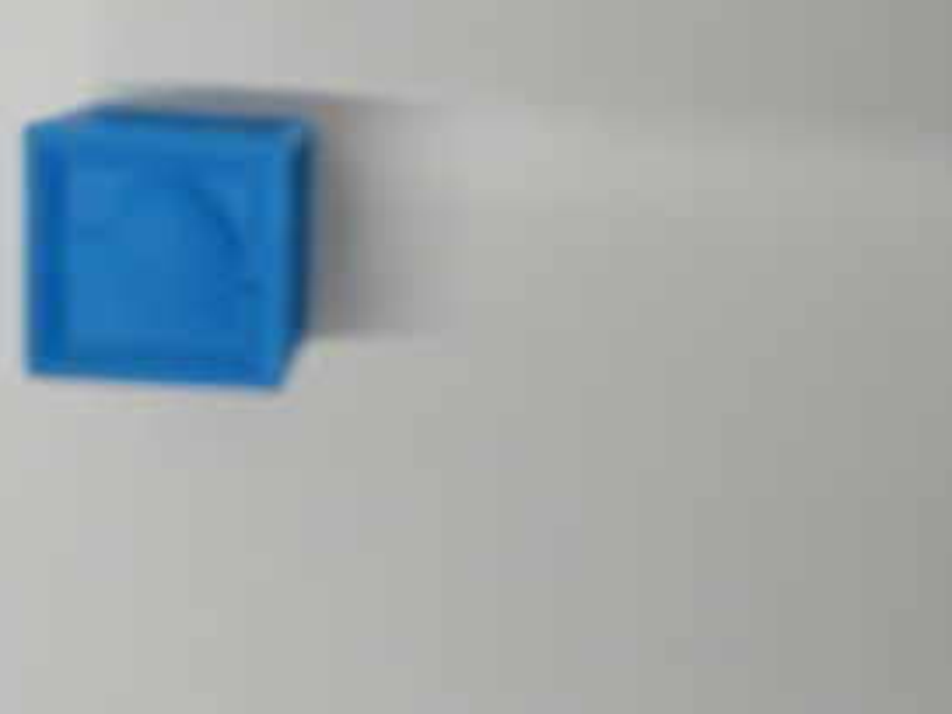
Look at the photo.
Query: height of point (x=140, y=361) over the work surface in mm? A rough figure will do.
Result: 49
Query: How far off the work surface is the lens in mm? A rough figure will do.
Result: 415
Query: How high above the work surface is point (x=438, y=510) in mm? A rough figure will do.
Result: 0
